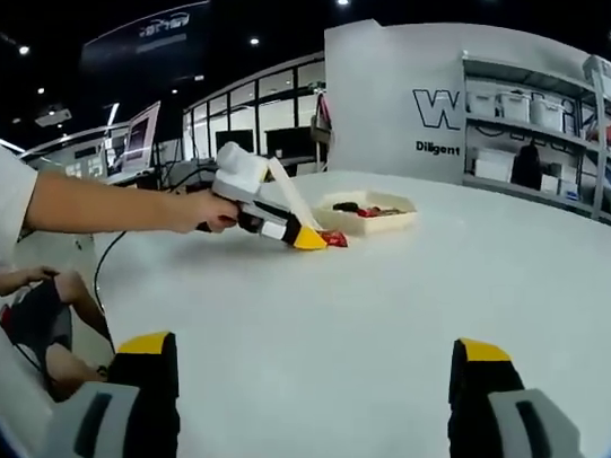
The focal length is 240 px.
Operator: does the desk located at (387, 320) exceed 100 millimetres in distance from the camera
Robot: yes
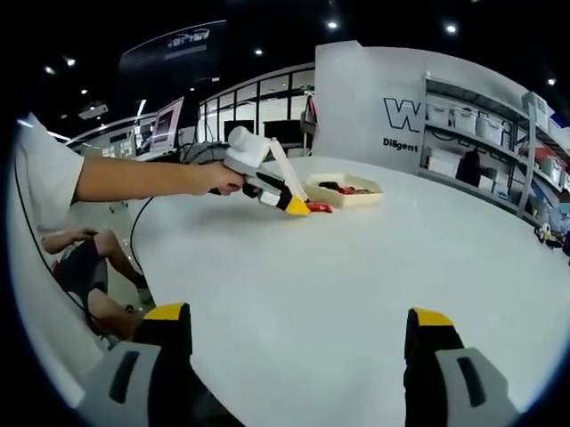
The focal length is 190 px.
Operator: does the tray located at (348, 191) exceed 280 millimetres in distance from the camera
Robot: yes
